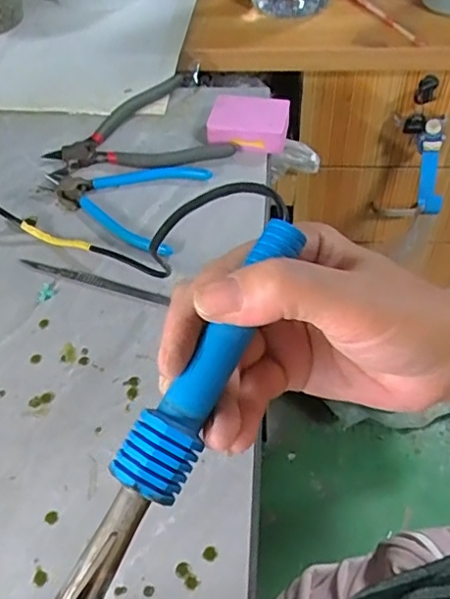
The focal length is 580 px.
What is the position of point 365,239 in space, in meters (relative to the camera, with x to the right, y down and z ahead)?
(0.223, -0.096, 0.911)

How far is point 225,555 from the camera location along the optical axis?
0.332m

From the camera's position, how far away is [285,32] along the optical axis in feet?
2.341

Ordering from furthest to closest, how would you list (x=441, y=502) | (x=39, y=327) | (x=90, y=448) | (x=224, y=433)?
(x=441, y=502) > (x=39, y=327) > (x=90, y=448) > (x=224, y=433)

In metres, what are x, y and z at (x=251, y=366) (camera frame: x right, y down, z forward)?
(0.011, 0.028, 0.248)

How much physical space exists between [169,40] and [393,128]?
0.316m

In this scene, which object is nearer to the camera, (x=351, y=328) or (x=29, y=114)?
(x=351, y=328)

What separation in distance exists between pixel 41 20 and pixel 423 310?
69.8cm

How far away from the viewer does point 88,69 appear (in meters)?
0.665

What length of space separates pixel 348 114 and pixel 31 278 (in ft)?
1.594

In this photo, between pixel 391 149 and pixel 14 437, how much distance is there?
2.042 feet

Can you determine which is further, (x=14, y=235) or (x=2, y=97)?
(x=2, y=97)

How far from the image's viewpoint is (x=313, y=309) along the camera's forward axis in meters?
0.203

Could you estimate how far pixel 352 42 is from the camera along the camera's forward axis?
27.21 inches

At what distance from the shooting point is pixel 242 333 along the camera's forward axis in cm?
20.7

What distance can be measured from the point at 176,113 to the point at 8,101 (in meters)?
0.193

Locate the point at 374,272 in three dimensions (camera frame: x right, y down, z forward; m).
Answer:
(0.058, -0.011, 0.222)

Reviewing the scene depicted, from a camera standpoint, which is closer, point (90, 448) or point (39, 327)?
point (90, 448)

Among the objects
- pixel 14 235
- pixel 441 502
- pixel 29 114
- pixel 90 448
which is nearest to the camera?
pixel 90 448

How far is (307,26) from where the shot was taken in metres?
0.724

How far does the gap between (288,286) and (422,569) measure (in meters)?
0.314

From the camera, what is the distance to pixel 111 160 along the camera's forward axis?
21.74 inches

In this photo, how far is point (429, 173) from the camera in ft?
2.453
